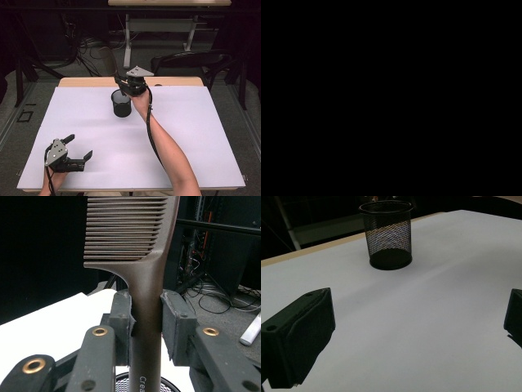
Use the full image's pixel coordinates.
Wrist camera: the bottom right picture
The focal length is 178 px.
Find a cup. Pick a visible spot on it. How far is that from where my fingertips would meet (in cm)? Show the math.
Where the fingertips would meet: at (423, 297), depth ≈ 11.2 cm
Cup: at (389, 234), depth ≈ 28.7 cm
Forward = object depth − fingertip depth = 28.7 − 11.2 = 17.5 cm
Right of the fingertips ≈ -3.9 cm
Down from the fingertips ≈ -9.8 cm
Total distance = √(forward² + right² + down²) = √(17.5² + (-3.9)² + (-9.8)²) = 20.4 cm
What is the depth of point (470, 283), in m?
0.282
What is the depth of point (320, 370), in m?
0.169
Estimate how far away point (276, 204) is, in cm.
130.5
